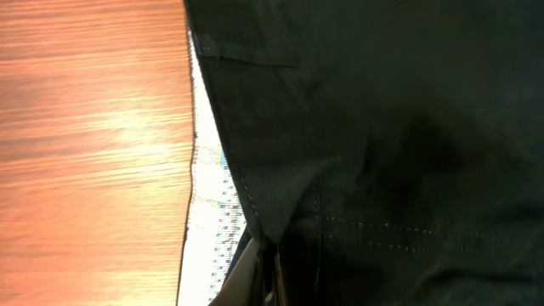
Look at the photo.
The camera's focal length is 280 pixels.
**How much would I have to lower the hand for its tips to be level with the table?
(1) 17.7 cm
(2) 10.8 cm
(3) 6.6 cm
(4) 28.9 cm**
(2)

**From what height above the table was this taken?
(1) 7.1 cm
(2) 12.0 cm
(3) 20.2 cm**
(3)

